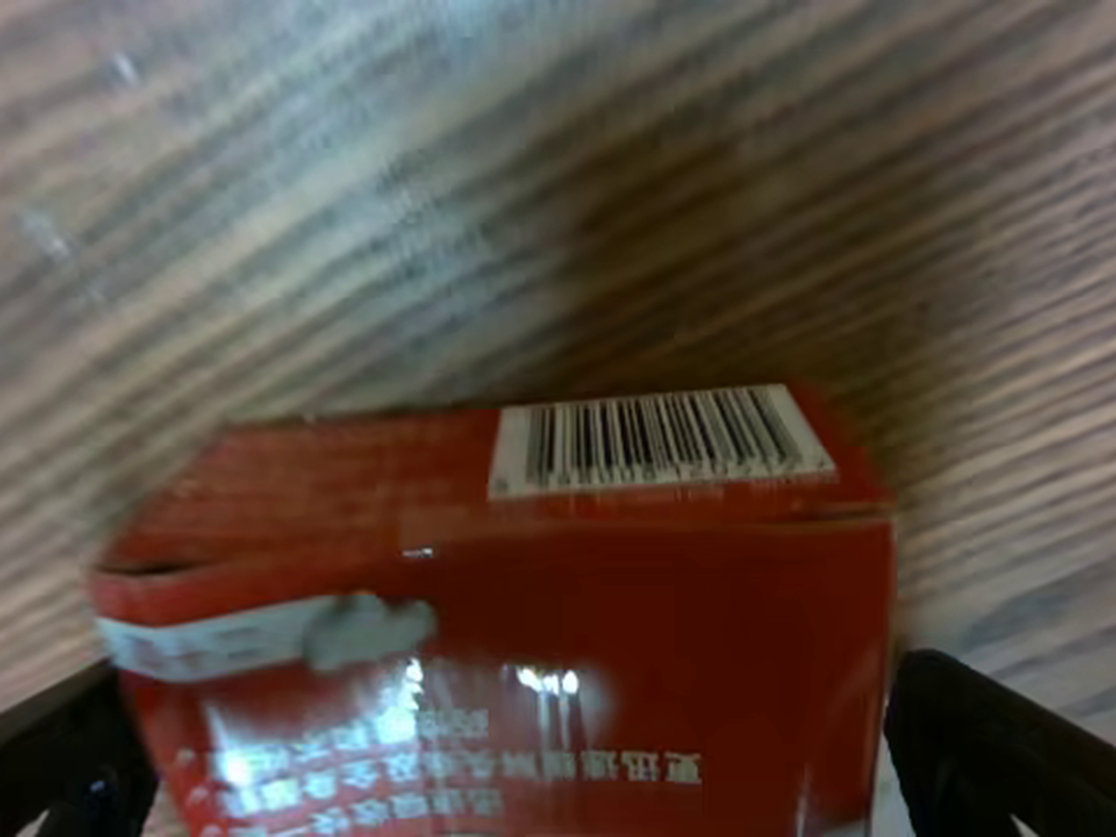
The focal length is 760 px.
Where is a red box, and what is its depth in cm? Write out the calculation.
Location: (475, 619)
Edge pixels: (101, 613), (889, 609)
Apparent size = √((889 - 101)² + (613 - 609)²) = 788 px
True size ≈ 6.8 cm
Distance from the camera = focal length · true size / apparent size = 760 · 6.8 / 788 = 6.6 cm
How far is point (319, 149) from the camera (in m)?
0.082
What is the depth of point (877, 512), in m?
0.062
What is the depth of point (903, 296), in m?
0.084
